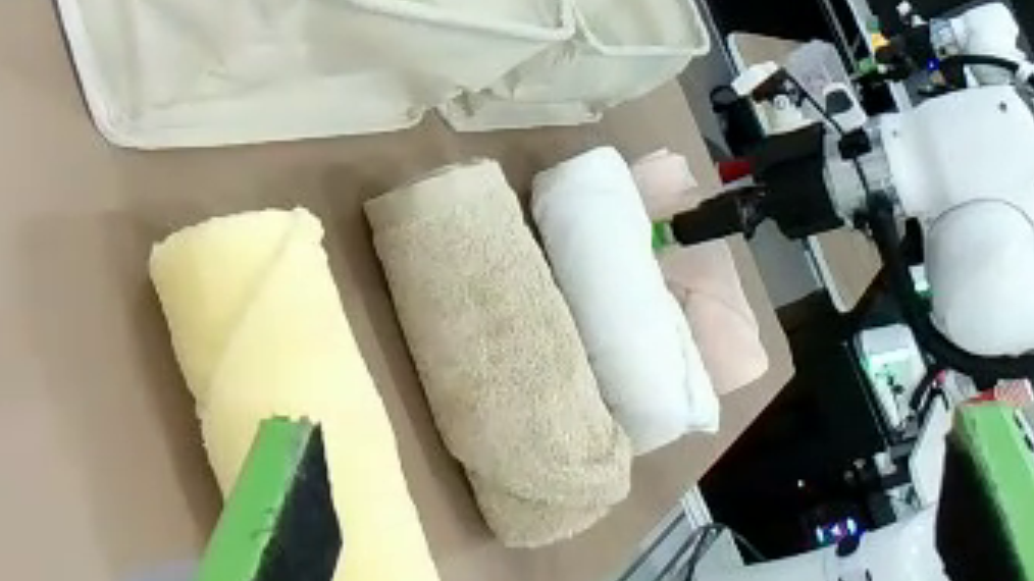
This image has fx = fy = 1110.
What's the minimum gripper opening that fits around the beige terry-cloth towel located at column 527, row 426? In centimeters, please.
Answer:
The beige terry-cloth towel located at column 527, row 426 has a width of 8.6 cm.
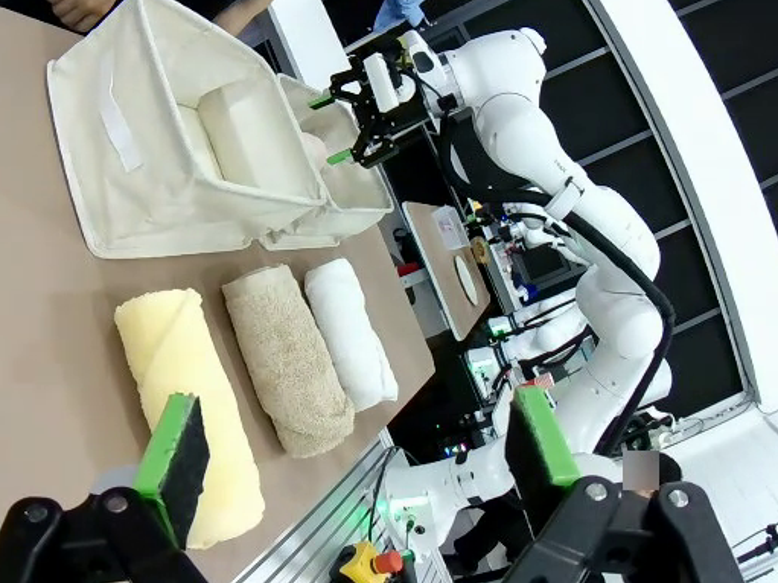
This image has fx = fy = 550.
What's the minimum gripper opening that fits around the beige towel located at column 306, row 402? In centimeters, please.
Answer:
The beige towel located at column 306, row 402 has a width of 8.8 cm.
